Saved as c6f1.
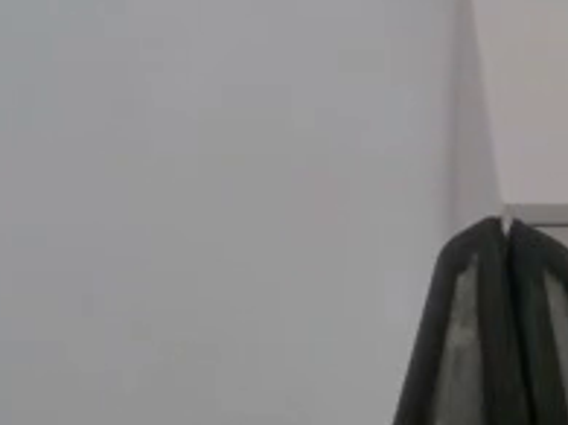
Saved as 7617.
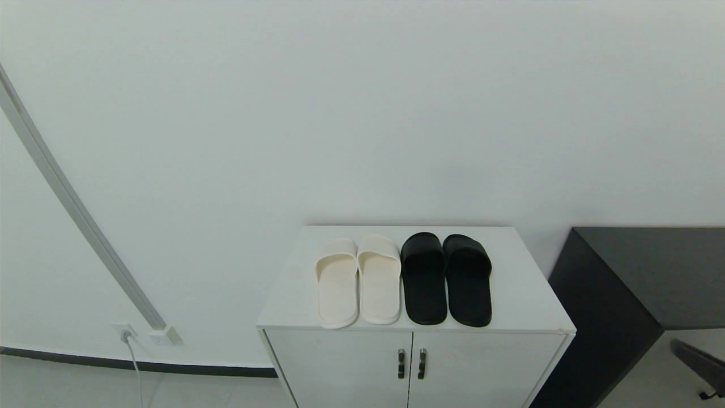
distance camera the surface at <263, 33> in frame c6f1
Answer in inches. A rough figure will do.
Approx. 24 in.
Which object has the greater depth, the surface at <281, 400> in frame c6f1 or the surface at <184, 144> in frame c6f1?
The surface at <281, 400> in frame c6f1.
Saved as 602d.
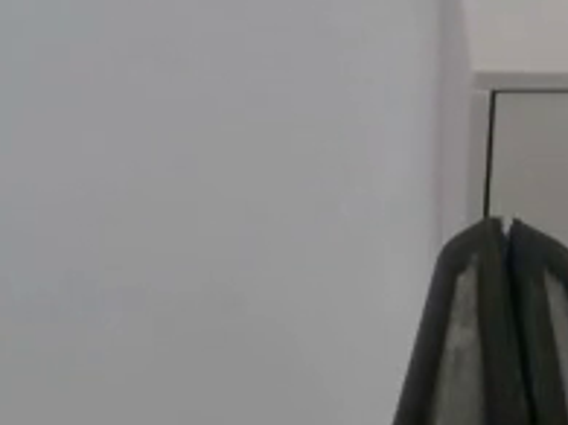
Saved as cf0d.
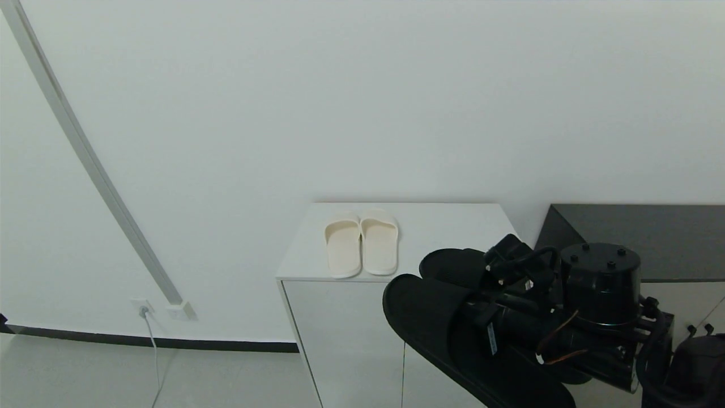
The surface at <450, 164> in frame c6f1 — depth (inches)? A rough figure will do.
Approx. 25 in.
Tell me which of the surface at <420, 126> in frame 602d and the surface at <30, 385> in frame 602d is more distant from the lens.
The surface at <30, 385> in frame 602d.
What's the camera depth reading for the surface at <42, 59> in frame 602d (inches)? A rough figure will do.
Approx. 29 in.
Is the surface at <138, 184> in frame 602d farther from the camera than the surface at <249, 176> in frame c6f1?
Yes.
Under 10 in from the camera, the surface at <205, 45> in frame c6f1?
No.
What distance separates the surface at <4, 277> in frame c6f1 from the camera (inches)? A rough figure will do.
Approx. 29 in.
